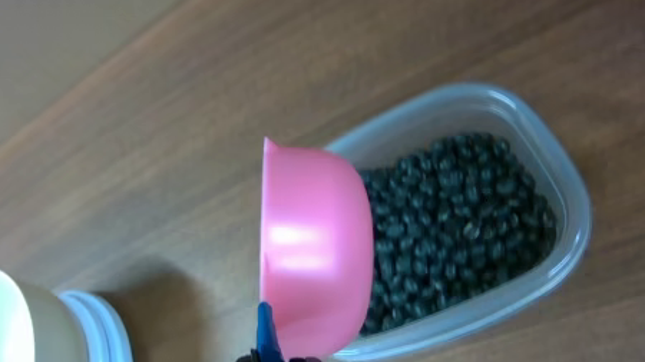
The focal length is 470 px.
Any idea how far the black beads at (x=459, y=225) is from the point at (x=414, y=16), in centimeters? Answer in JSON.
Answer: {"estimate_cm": 18.9}
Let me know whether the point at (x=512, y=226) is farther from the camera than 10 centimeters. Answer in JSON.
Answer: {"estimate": true}
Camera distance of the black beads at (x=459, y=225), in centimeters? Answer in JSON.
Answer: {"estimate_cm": 25.1}
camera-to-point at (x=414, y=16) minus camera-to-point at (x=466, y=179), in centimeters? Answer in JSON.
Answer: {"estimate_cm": 10.6}
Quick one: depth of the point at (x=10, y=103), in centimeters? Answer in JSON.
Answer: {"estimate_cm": 52.1}
